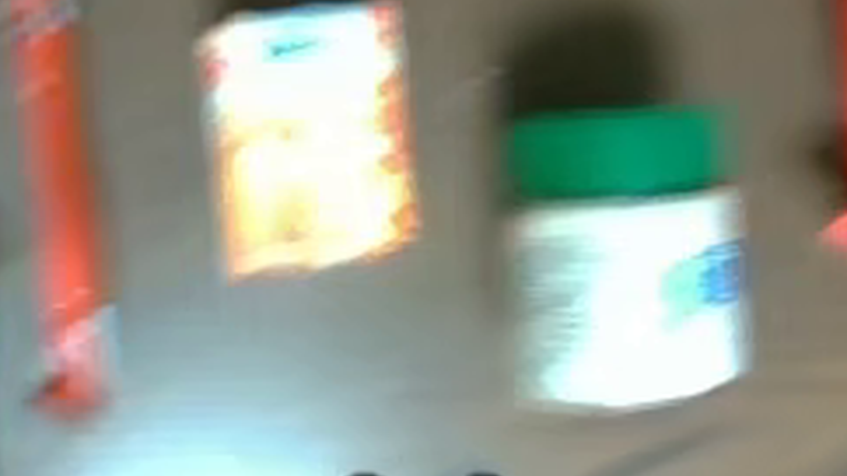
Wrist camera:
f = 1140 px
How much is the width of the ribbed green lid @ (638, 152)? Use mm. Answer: 25mm
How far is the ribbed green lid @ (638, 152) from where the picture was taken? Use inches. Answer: 12.5in
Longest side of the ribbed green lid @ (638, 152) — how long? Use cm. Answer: 6.1cm
